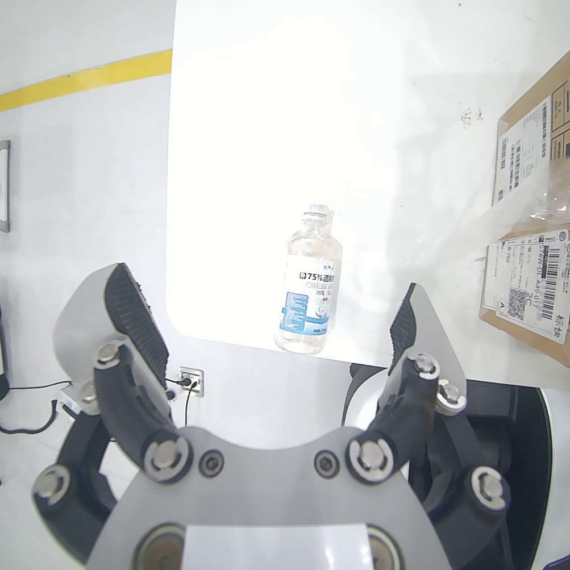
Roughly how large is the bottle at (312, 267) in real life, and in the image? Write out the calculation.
Physical size ~ 17.8 cm
Edges: (300, 353), (321, 204)
Apparent size = sqrt((321 - 300)**2 + (353 - 204)**2) = 150 px
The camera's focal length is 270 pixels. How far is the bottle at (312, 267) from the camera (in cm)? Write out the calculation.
Depth = focal length * physical size / apparent size = 270 * 17.8 / 150 = 32.0 cm
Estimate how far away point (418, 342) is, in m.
0.096
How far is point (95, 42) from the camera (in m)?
1.143
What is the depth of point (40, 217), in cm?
129.4
